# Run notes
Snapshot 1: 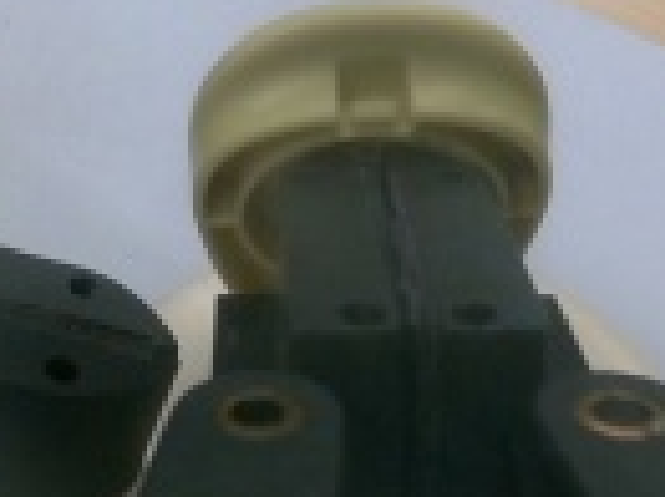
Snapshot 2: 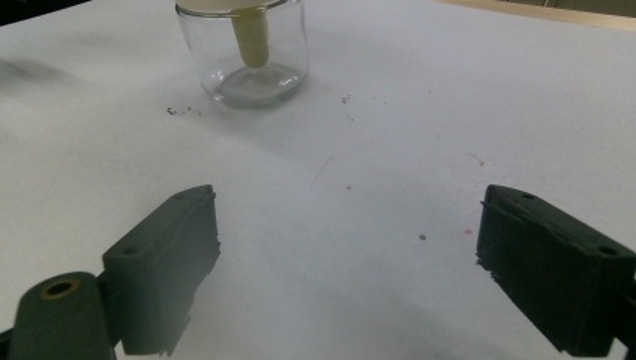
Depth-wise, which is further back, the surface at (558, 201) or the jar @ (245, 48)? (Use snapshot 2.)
jar @ (245, 48)
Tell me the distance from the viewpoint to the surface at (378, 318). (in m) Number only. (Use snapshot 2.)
0.128
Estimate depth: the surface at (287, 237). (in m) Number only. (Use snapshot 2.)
0.158
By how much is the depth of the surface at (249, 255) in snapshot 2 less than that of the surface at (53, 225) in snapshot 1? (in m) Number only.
0.149
